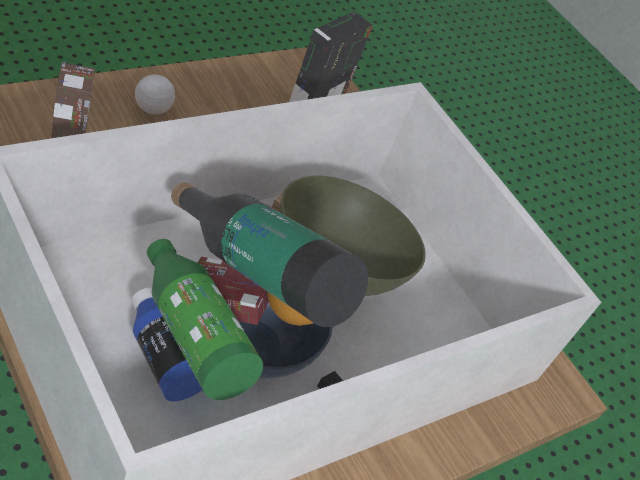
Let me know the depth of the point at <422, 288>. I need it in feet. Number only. 4.2
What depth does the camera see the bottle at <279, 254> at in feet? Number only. 3.0
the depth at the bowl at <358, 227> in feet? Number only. 4.0
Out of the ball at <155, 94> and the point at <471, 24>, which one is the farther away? point at <471, 24>
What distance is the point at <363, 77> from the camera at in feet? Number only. 10.4
